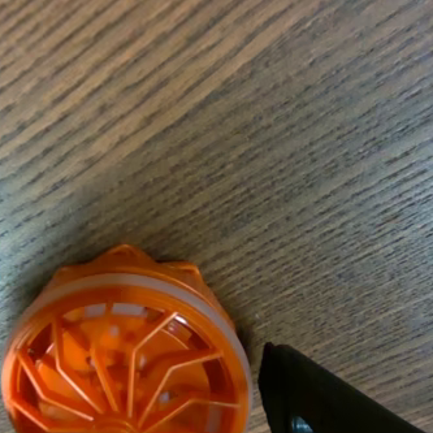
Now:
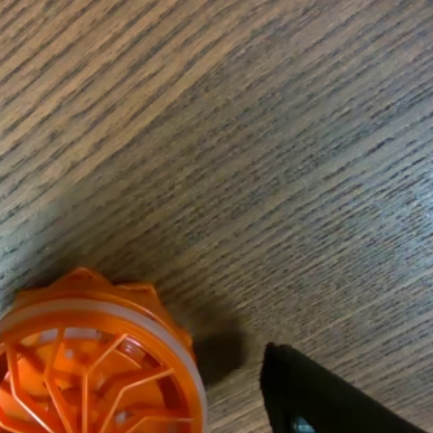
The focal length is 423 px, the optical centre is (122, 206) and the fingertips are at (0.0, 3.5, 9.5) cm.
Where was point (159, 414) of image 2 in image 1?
[203, 397]
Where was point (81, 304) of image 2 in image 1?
[128, 280]
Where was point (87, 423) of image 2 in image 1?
[133, 401]
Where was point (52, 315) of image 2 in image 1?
[99, 289]
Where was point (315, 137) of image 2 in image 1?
[379, 118]
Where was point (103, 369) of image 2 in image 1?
[146, 349]
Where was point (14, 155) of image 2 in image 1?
[62, 126]
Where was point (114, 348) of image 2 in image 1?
[162, 327]
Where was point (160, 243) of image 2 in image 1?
[207, 224]
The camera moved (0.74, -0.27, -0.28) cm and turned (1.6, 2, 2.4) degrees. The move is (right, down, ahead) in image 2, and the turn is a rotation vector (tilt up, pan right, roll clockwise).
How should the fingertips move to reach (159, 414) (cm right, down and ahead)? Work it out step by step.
In image 1: (203, 397)
Lens distortion: small
Without the rotation = (203, 397) rotated by (-1.6, -2, -2.4) degrees = (197, 407)
Shift in x = 197 - 159 = 38 px
Pixels from centre = 197 - 122 = 75 px
Depth = (focal length * move right - pixels from centre * move ahead) / shift = (423 * 0.74 - 75 * (-0.28)) / 38 = (313.02 - (-21)) / 38 = 334.02 / 38 = 8.8 cm
Right of the camera = (x - centre x) * depth / focal length = (159 - 122) * 8.8 / 423 = 0.8 cm
Down from the camera = (y - centre y) * depth / focal length = (414 - 206) * 8.8 / 423 = 4.3 cm
Offset = (right, down, depth) - fingertips = (0.8, 4.3, 8.8) - (0.0, 3.5, 9.5) = (0.8, 0.8, -0.7) cm
Between the fingers? yes
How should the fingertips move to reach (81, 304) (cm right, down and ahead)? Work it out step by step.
In image 1: (128, 280)
Lens distortion: small
Without the rotation = (128, 280) rotated by (-1.6, -2, -2.4) degrees = (117, 292)
Shift in x = 117 - 81 = 36 px
Pixels from centre = 117 - 122 = -5 px
Depth = (focal length * move right - pixels from centre * move ahead) / shift = (423 * 0.74 - (-5) * (-0.28)) / 36 = (313.02 - 1.4) / 36 = 311.62 / 36 = 8.7 cm
Right of the camera = (x - centre x) * depth / focal length = (81 - 122) * 8.7 / 423 = -0.8 cm
Down from the camera = (y - centre y) * depth / focal length = (304 - 206) * 8.7 / 423 = 2.0 cm
Offset = (right, down, depth) - fingertips = (-0.8, 2.0, 8.7) - (0.0, 3.5, 9.5) = (-0.8, -1.5, -0.8) cm
Between the fingers? maybe
